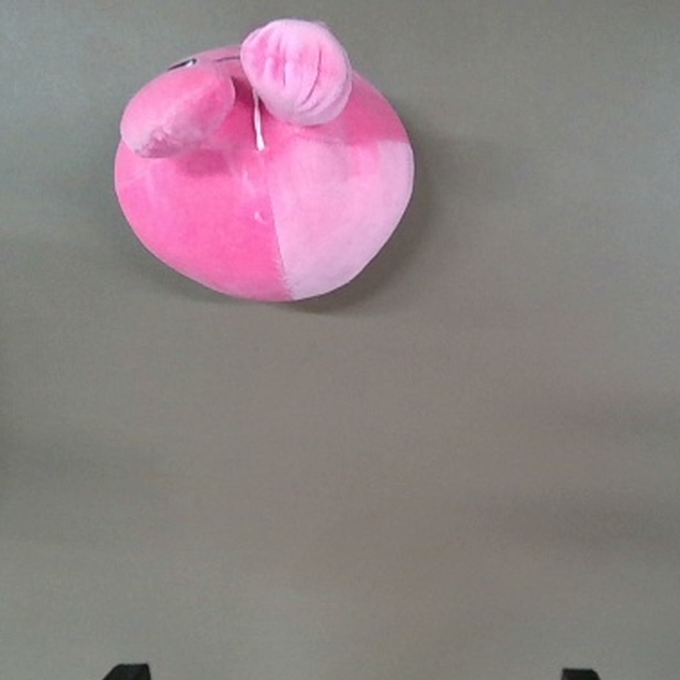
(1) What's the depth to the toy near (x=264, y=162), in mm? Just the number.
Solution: 375
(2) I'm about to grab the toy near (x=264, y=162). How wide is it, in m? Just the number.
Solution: 0.169
